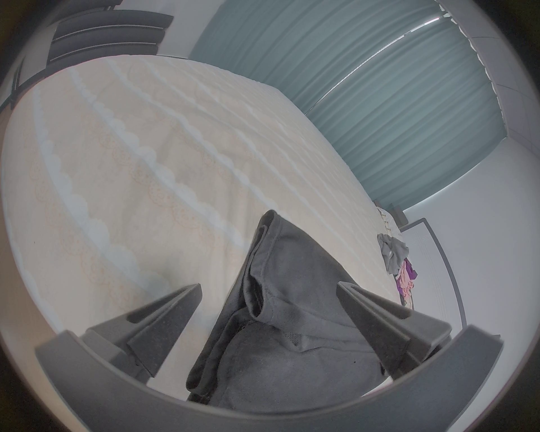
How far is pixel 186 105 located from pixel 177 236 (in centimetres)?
21.5

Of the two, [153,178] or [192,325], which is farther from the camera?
[153,178]

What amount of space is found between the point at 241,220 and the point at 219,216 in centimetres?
2.6

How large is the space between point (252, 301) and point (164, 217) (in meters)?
0.103

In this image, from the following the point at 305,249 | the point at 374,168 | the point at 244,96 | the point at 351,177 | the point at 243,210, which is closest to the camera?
the point at 243,210

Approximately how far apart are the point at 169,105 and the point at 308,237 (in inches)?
11.15

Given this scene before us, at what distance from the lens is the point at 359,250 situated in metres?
0.370

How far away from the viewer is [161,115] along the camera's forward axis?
140 mm

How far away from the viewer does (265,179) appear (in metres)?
0.224

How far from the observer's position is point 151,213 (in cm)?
9.9

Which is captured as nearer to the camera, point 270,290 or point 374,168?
point 270,290

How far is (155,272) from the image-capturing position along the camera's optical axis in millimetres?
85

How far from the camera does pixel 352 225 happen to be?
42.0cm

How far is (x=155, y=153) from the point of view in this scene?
11.8 centimetres

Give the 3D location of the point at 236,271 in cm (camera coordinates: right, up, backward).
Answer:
(-3.0, -5.2, -12.9)

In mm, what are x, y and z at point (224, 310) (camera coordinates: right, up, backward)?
(-37, -77, -104)

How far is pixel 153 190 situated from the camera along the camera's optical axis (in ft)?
0.348

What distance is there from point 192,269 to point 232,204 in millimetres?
80

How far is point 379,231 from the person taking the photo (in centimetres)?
79.6

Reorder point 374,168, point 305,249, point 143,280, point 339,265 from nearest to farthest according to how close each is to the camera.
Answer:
1. point 143,280
2. point 305,249
3. point 339,265
4. point 374,168

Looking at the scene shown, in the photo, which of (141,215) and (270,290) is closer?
(141,215)

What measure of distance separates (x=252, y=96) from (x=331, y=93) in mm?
1205

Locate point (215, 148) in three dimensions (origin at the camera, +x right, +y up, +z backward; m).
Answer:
(-0.072, 0.091, -0.181)
